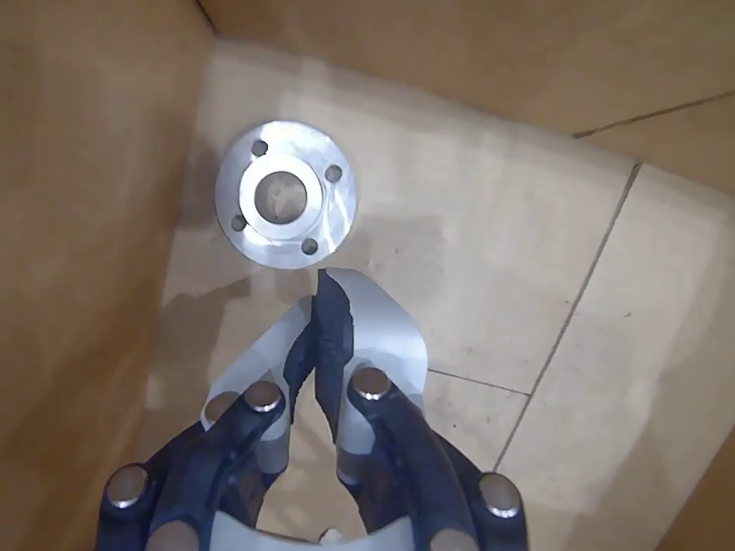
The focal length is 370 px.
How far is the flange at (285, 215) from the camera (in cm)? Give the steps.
Real span: about 5.8 cm
Endpoints: (285, 120), (285, 268)
Span in the image = 268 - 120 = 148 px
Distance from the camera = focal length * real span / span in the image = 370 * 5.8 / 148 = 14.5 cm
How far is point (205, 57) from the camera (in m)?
0.139
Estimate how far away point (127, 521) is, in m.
0.066
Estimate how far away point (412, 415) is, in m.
0.079
